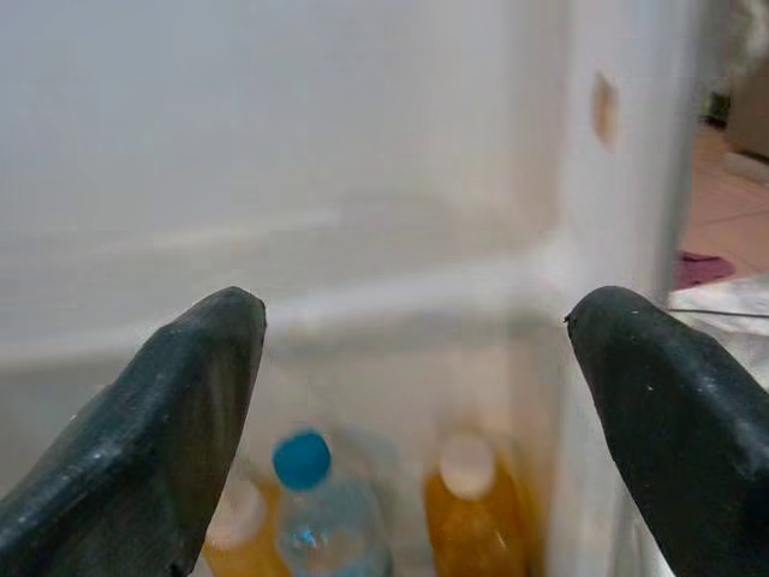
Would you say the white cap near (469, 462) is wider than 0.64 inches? Yep
